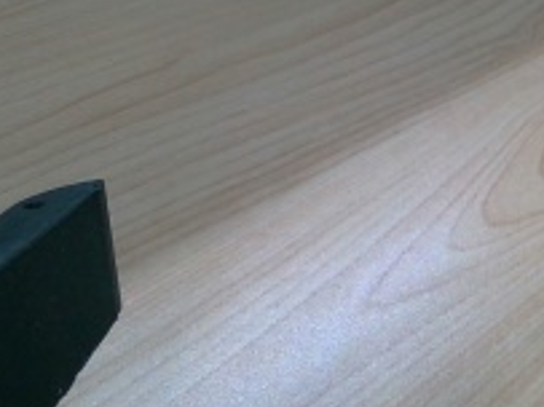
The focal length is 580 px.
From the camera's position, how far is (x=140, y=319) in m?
0.146

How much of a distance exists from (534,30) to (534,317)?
0.148m

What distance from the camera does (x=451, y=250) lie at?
6.20 inches

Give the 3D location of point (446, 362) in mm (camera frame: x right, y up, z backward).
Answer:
(41, -37, -135)

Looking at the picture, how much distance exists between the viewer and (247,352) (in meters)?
0.139

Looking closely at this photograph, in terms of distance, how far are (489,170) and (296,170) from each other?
61mm

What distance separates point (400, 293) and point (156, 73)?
0.124 meters

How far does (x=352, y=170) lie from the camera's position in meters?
0.180

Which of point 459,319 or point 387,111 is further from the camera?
point 387,111

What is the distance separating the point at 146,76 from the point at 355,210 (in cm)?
9.8

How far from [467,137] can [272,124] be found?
0.066 metres

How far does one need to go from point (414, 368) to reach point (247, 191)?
0.070m

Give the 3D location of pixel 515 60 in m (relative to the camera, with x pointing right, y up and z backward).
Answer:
(0.098, 0.058, -0.222)

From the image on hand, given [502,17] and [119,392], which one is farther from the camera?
[502,17]

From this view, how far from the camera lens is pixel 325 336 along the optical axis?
14.1 cm

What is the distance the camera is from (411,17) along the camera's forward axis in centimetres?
24.6

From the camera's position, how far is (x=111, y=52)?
22.8cm

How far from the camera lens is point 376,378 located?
0.436 ft

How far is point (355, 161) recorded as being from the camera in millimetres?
183

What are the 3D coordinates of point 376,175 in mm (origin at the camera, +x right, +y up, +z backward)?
(33, 9, -178)
